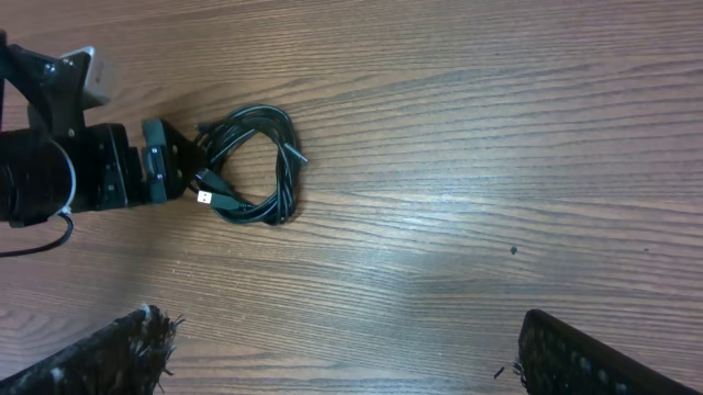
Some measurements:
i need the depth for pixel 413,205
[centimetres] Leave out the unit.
33.5

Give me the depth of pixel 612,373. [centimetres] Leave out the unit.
6.3

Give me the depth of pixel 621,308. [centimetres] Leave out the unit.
28.5

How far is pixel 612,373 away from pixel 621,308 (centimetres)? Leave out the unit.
28.7

